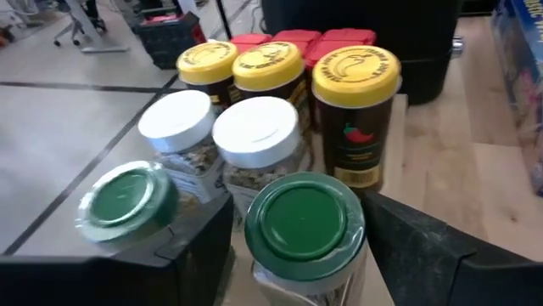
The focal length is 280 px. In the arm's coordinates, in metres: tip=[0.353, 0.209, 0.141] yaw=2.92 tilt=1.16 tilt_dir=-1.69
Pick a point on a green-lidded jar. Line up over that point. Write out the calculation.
Green-lidded jar: at (304, 225)
Where the gripper would land: (298, 203)
Offset right in the image ~ 0.002 m
Offset up in the image ~ -0.015 m
Image right, in the arm's axes = (cos(yaw), sin(yaw)) = (cos(2.92), sin(2.92)) = (-0.976, 0.220)
Image up, in the arm's axes = (-sin(yaw), cos(yaw)) = (-0.220, -0.976)
Move = offset right * image right + offset up * image up = 0.002 * (-0.976, 0.220) + (-0.015) * (-0.220, -0.976) = (0.001, 0.015) m
New position = tip + move = (0.353, 0.209) + (0.001, 0.015) = (0.354, 0.224) m
Length of the move = sqrt(0.001**2 + 0.015**2) = 0.015 m
Lined up already (within 0.02 m)? 0.015 < 0.02, so yes
